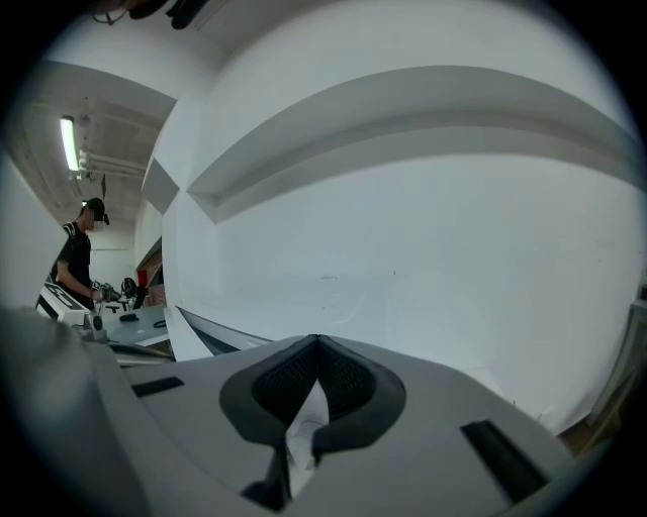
Q: Is the surface at (239,189) nearer the camera than the surface at (444,315) is?
[A] No
[B] Yes
A: [A] No
Q: Is the surface at (195,181) nearer the camera than the surface at (454,214) is?
[A] Yes
[B] No
A: [B] No
Q: Is the surface at (424,221) nearer the camera than the surface at (310,286) is?
[A] No
[B] Yes
A: [B] Yes
Q: Does the surface at (370,125) lie beyond 20 cm of the camera?
[A] Yes
[B] No
A: [A] Yes
Q: What is the direct line distance between the surface at (310,286) and the surface at (195,181)?
[A] 127.8 cm
[B] 64.0 cm
[C] 32.1 cm
A: [B] 64.0 cm
Q: How distant is the surface at (454,214) from the surface at (444,315)?
[A] 52.4 cm
[B] 11.2 cm
[C] 24.2 cm
[D] 113.4 cm
A: [C] 24.2 cm
